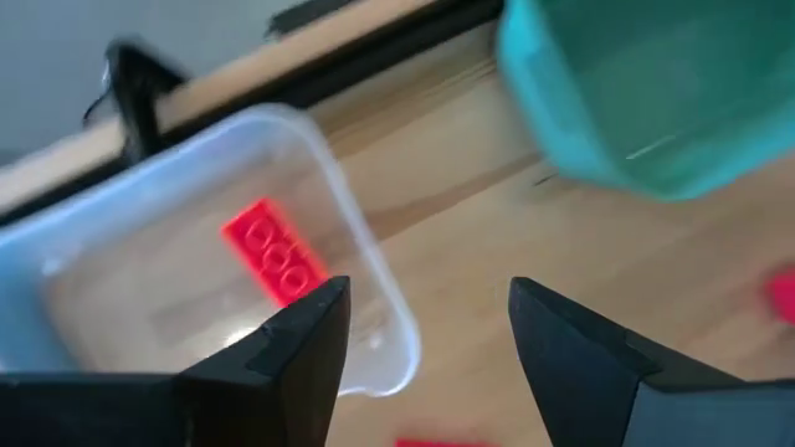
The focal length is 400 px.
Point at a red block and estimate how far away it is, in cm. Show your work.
Pixel: (275, 252)
Edge pixels: (251, 270), (297, 236)
Size in pixels = √((297 - 251)² + (270 - 236)²) = 57 px
Real size ≈ 3.2 cm
Depth = focal length · real size / size in pixels = 400 · 3.2 / 57 = 22.5 cm
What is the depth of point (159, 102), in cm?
23.6
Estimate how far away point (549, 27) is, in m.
0.250
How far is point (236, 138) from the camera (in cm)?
20.8
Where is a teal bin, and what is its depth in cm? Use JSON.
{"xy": [650, 81], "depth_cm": 25.6}
